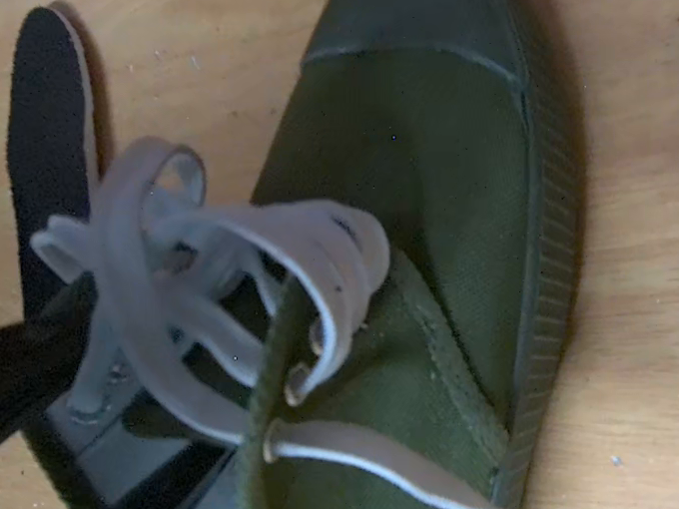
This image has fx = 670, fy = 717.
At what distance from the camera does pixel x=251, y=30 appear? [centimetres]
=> 32.2 centimetres
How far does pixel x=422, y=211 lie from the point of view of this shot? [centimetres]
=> 18.9 centimetres
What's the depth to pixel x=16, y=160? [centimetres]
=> 44.3 centimetres
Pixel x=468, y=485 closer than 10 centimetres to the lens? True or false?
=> false
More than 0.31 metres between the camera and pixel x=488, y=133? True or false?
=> false
